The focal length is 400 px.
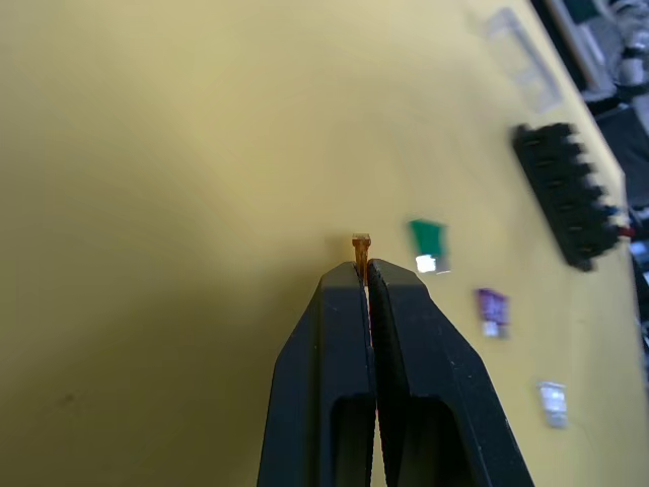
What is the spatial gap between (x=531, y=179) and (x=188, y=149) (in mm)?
256

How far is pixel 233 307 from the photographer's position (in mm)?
89

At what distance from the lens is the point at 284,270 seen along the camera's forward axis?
10.2cm

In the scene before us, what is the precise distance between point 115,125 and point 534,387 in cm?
18.5

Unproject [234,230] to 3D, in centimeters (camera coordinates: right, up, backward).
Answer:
(-2.2, 0.2, -9.7)

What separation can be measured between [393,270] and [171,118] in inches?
2.50

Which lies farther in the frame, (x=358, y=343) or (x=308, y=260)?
(x=308, y=260)

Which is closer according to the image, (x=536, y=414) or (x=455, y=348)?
(x=455, y=348)

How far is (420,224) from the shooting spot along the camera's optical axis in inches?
5.99

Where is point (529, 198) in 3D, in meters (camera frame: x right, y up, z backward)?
(0.143, 0.028, -0.278)

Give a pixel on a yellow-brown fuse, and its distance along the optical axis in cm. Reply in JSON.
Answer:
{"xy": [360, 245], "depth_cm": 11.2}

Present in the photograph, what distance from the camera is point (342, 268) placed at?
0.303 ft

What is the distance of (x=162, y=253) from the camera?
0.08 meters

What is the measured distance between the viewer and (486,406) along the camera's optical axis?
2.34 inches

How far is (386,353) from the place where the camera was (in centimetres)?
6.9

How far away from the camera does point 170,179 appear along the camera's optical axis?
90 mm

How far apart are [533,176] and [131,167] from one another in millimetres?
270

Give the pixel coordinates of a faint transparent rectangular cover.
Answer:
(522, 61)

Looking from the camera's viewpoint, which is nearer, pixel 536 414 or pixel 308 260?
pixel 308 260
